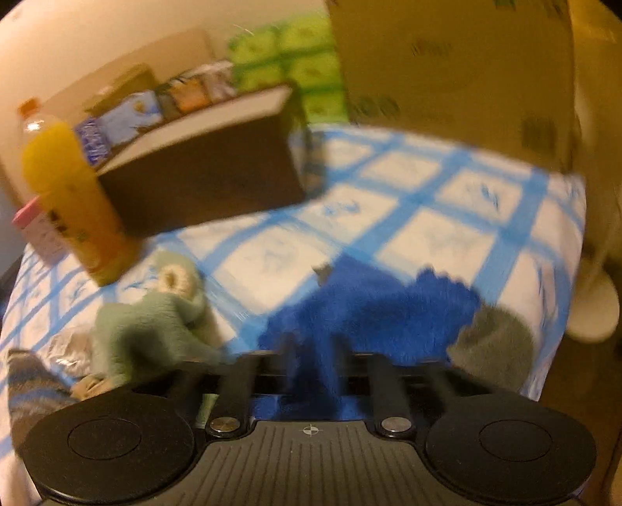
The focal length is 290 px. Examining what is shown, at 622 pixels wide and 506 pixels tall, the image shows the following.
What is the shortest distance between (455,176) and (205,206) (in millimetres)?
317

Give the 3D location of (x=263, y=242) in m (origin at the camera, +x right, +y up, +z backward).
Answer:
(-0.050, 0.011, -0.306)

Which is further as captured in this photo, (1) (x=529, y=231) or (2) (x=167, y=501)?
(1) (x=529, y=231)

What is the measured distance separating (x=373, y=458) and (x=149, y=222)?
0.410 m

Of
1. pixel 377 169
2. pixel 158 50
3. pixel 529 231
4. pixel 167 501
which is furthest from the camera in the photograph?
pixel 158 50

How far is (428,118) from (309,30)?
11.54 inches

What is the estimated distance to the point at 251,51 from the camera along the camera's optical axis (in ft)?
1.726

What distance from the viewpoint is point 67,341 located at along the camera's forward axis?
0.219 m

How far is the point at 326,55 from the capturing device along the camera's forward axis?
47.6 centimetres

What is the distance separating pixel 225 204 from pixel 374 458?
0.339 m

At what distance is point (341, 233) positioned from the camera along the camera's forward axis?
0.292 m

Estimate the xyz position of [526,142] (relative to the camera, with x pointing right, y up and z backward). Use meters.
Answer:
(0.296, 0.158, -0.302)

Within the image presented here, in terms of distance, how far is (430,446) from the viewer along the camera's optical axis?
0.046 meters

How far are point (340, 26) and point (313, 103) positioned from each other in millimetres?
183

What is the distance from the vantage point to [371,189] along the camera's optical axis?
34.3cm

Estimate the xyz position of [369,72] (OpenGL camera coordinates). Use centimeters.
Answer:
(10.1, 31.5, -43.3)

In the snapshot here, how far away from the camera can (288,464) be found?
4.4 centimetres

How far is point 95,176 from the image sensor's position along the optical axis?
0.963ft

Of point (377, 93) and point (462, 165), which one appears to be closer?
point (462, 165)

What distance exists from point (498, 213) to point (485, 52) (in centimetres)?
22.4

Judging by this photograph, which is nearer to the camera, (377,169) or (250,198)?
(250,198)

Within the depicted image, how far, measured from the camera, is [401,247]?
0.259 metres

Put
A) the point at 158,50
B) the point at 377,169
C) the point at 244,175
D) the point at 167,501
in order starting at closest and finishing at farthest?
the point at 167,501
the point at 244,175
the point at 377,169
the point at 158,50
